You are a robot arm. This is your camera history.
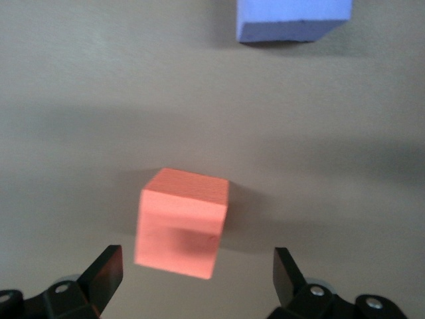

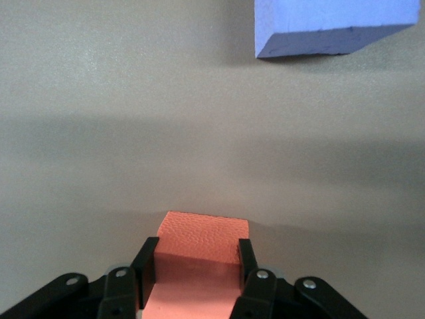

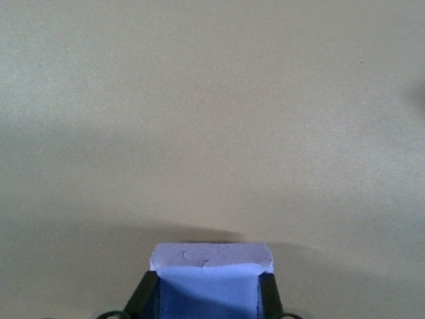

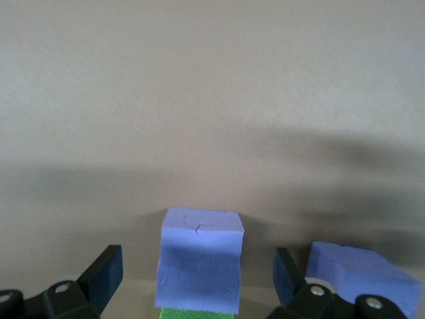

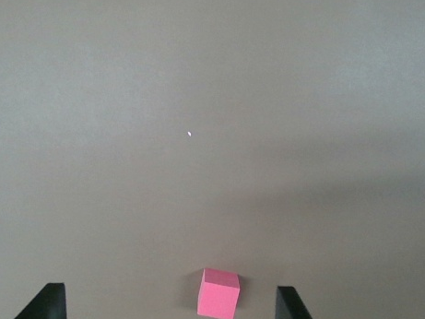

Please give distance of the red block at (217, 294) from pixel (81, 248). 0.257 metres
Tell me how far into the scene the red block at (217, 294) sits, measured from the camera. 0.588 metres
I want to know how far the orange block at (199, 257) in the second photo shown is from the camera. 0.135 metres
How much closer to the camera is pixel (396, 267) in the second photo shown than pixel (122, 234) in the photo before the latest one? 0.045 metres
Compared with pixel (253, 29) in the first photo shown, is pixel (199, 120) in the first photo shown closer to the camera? no
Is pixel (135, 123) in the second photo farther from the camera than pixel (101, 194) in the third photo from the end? no
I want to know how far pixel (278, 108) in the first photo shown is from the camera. 0.214 metres
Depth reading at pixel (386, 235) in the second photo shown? 0.186 metres
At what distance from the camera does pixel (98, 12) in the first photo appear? 0.205 metres
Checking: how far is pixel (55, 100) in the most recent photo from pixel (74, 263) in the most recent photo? 0.292 metres
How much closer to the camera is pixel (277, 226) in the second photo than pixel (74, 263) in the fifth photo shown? 0.441 metres
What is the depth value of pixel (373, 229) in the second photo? 0.186 metres
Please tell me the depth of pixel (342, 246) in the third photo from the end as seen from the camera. 0.231 metres
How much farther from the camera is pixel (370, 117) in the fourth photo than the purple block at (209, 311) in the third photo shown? 0.088 metres
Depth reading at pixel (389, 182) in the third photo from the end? 0.229 metres
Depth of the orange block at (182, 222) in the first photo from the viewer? 0.179 metres
